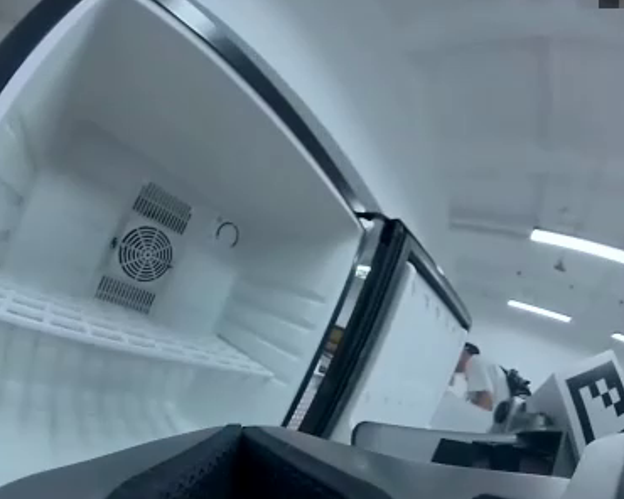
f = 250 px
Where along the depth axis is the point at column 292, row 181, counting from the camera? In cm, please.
Somewhere near 30 centimetres.
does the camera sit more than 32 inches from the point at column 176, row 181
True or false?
False
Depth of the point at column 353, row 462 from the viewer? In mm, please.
Roughly 65 millimetres from the viewpoint.
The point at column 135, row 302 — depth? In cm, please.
Its depth is about 31 centimetres.
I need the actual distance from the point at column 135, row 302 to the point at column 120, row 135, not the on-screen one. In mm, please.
Looks like 239 millimetres.
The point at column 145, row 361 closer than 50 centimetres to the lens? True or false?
True
